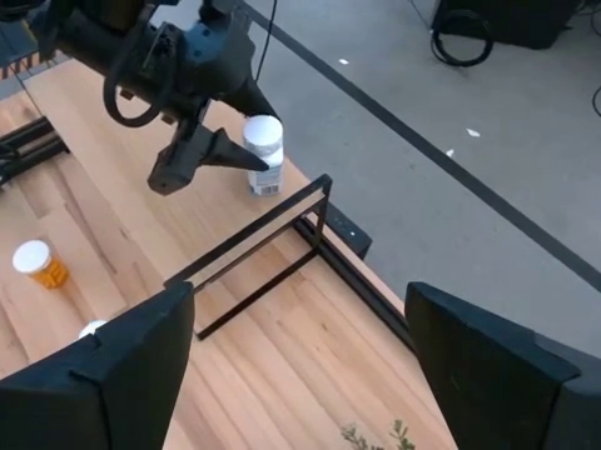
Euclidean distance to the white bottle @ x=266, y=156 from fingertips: 31.2 centimeters
